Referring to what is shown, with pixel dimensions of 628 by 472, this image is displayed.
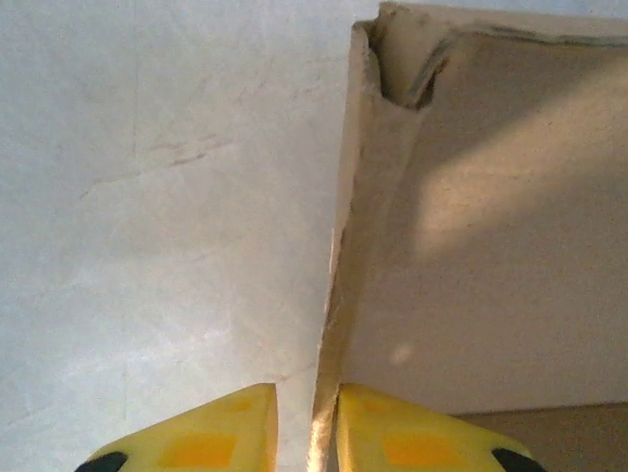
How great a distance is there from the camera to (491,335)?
15.0cm

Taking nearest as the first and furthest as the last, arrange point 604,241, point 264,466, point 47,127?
point 264,466, point 47,127, point 604,241

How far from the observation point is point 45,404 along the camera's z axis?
4.54 inches

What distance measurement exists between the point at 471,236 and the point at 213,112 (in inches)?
3.29

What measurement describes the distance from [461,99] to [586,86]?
0.038 metres

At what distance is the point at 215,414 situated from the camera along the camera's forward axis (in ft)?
0.242

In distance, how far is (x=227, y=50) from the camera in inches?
4.08

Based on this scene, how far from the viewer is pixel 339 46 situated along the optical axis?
0.114 m

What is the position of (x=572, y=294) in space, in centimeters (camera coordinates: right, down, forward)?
(9.1, 2.1, 15.1)

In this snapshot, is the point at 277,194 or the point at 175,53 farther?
the point at 277,194

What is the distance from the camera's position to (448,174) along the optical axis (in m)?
0.121

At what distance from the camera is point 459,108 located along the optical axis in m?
0.114

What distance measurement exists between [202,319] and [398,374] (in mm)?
72

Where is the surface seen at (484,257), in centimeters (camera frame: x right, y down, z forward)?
(5.4, 0.7, 13.6)

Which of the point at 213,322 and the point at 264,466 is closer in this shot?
the point at 264,466

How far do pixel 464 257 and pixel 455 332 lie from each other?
2.9cm

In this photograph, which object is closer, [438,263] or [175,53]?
[175,53]

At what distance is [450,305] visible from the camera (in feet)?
0.464

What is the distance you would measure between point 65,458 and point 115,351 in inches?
1.52

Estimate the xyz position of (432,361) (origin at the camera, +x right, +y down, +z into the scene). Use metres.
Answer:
(0.042, 0.044, 0.150)

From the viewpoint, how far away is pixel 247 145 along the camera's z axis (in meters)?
0.113

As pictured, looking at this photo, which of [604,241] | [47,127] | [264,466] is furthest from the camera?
[604,241]
